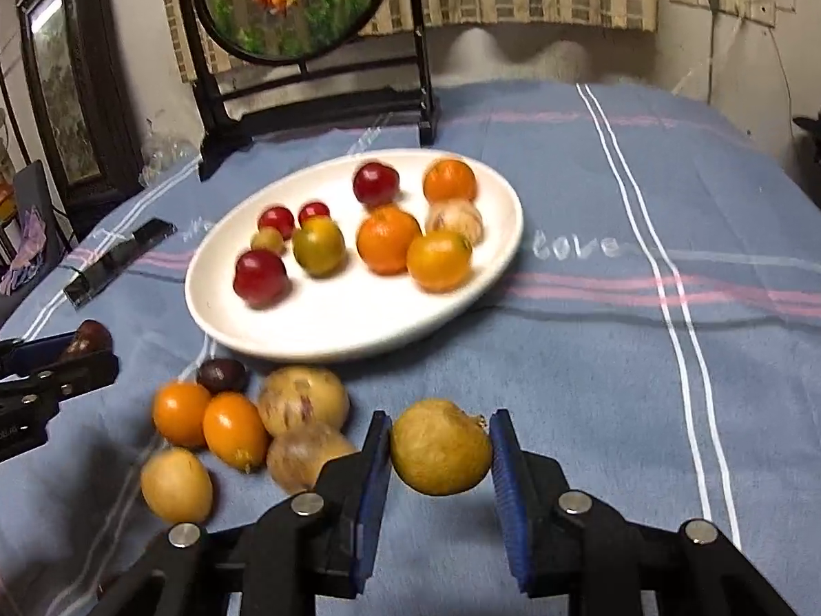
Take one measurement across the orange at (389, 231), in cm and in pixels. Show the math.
True size ≈ 4.5 cm
Endpoints: (373, 271), (399, 209)
Apparent size = sqrt((399 - 373)^2 + (271 - 209)^2) = 67 px
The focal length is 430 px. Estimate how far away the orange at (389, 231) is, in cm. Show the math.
Distance = focal length * true size / apparent size = 430 * 4.5 / 67 = 28.9 cm
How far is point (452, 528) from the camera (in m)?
0.165
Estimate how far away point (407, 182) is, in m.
0.374
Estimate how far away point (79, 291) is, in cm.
34.1
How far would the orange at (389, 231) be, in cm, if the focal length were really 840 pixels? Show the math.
Distance = focal length * true size / apparent size = 840 * 4.5 / 67 = 56.4 cm
